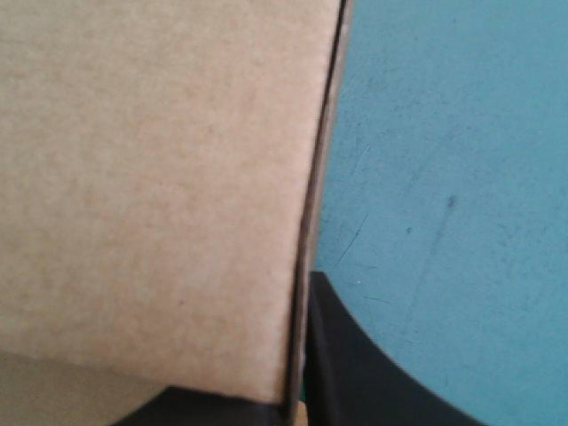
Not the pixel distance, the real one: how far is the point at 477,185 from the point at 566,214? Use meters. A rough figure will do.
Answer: About 0.07 m apart.
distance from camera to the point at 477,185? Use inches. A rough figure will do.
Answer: Roughly 13 in.
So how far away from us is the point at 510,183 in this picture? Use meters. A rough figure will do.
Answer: 0.33 m, roughly.
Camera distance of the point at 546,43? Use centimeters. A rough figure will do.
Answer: Depth: 35 cm.
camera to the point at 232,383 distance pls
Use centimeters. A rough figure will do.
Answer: 7 cm from the camera.
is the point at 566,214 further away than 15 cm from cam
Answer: Yes.
